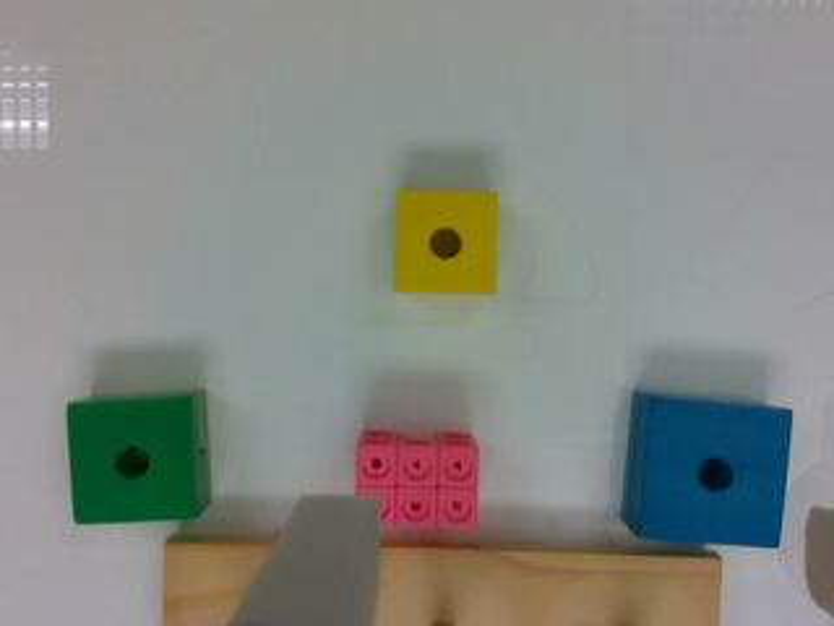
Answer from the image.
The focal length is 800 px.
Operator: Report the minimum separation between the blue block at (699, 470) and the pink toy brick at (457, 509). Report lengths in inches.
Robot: 3.1
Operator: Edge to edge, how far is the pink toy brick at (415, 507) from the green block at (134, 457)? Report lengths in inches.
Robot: 3.7
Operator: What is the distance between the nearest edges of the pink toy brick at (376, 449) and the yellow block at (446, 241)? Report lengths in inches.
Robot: 2.9
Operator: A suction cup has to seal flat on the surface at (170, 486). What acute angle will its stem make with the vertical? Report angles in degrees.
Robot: 0
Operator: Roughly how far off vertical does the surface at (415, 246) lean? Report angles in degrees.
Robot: 87
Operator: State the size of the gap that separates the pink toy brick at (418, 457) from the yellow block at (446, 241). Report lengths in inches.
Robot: 2.8
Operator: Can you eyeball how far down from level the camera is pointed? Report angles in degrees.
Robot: 88
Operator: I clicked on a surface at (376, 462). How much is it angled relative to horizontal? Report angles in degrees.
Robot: 4
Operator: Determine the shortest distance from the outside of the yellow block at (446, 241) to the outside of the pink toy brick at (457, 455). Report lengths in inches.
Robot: 2.8
